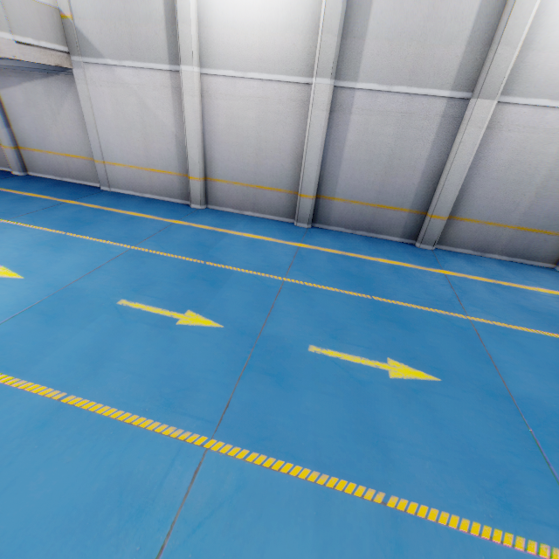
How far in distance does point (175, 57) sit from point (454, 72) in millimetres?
7549

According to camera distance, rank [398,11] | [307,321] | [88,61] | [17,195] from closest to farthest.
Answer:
[307,321] < [398,11] < [88,61] < [17,195]

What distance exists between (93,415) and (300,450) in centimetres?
254

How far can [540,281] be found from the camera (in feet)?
25.1

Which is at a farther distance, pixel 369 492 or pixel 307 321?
pixel 307 321

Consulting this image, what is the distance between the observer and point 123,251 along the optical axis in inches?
273

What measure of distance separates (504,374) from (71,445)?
6.22 metres

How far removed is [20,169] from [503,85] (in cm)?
1656

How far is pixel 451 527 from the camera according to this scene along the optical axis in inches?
110

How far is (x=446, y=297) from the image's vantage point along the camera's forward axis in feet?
21.3

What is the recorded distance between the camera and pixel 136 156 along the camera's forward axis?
991 cm

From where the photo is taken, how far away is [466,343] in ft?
17.0

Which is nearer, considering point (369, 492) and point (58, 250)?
point (369, 492)

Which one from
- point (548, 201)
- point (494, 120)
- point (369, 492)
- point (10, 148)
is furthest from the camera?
point (10, 148)

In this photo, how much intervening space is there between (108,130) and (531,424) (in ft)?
43.2

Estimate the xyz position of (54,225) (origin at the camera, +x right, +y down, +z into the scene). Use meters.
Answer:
(-6.26, -1.49, 7.78)

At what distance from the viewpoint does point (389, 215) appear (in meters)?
8.85

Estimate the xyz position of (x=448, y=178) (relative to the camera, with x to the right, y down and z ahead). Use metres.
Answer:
(4.70, -2.81, 7.77)

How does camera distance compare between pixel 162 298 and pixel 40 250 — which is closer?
pixel 162 298

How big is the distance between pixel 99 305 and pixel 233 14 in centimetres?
800

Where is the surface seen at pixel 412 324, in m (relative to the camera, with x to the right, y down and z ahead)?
(2.63, 0.89, 5.52)

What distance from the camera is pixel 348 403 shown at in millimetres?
3869

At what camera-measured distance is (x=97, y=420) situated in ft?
11.0
